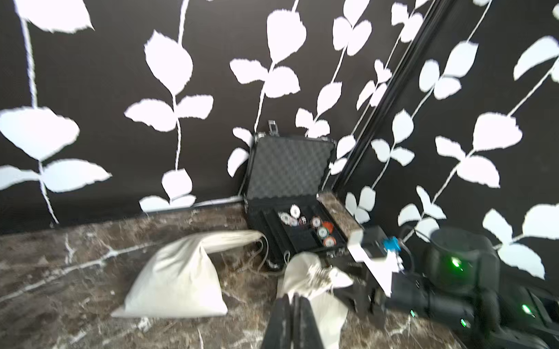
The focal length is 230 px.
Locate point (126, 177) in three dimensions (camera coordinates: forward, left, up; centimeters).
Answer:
(55.8, 35.4, -0.6)

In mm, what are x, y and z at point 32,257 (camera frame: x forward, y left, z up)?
(459, 464, -147)

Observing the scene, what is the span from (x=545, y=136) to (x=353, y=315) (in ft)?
2.026

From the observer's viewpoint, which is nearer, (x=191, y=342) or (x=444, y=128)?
(x=191, y=342)

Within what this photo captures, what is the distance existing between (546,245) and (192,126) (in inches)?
35.27

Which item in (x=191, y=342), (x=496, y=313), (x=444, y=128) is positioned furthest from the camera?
(x=444, y=128)

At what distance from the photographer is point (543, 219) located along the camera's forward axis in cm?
52.2

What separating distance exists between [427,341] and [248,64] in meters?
0.797

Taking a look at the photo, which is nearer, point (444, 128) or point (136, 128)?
point (136, 128)

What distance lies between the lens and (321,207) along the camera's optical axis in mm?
829

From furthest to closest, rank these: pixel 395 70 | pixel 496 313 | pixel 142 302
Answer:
pixel 395 70
pixel 142 302
pixel 496 313

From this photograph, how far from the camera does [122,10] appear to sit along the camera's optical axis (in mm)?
386

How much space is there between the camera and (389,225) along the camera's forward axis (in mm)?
855

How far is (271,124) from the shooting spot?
64.9 cm

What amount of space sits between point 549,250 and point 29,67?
1.095 metres

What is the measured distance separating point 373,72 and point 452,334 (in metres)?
0.768

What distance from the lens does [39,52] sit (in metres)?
0.373

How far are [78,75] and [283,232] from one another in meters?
0.549

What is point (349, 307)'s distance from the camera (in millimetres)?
362

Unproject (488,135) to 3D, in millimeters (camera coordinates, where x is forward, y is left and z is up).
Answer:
(602, -577, 101)

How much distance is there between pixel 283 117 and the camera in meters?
0.673

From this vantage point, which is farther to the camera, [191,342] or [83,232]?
[83,232]

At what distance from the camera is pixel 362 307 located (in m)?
0.331
